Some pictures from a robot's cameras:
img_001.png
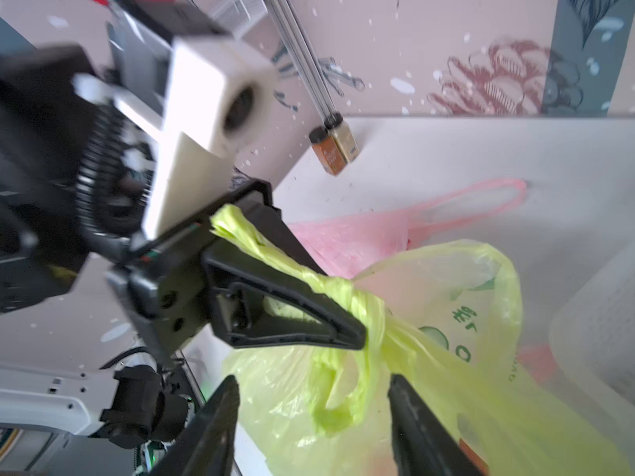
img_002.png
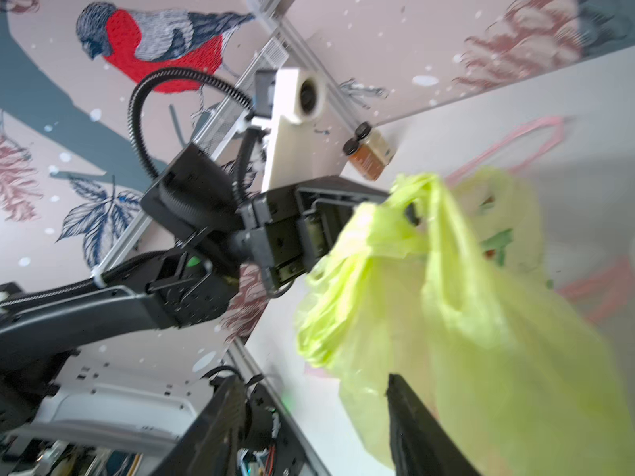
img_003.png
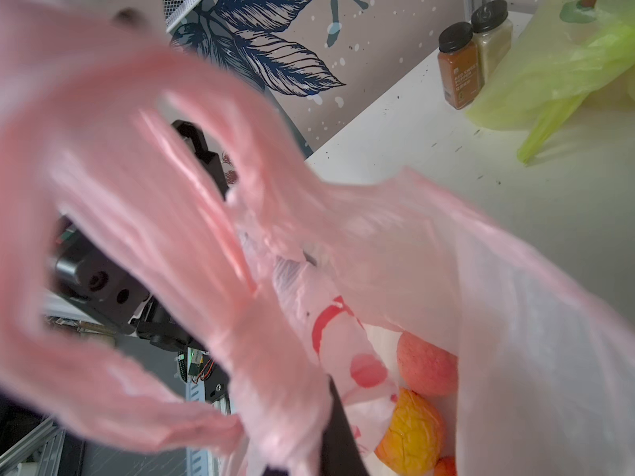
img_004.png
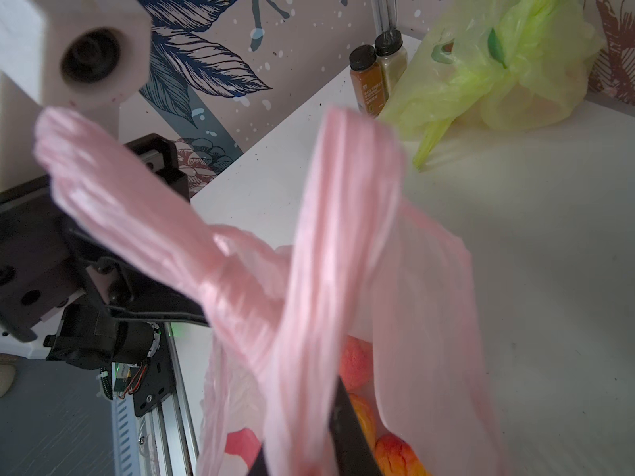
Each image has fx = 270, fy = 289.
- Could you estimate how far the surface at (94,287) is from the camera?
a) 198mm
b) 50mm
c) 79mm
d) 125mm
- d)
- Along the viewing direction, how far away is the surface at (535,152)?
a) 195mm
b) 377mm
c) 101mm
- b)
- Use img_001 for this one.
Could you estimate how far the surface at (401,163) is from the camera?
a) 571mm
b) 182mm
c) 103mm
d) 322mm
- a)
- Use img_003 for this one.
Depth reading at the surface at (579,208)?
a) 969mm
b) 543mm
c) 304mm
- c)
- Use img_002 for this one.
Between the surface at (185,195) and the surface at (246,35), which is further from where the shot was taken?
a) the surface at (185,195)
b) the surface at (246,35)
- b)
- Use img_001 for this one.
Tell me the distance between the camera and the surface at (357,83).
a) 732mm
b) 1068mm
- a)
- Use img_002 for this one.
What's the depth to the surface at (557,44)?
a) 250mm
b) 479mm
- b)
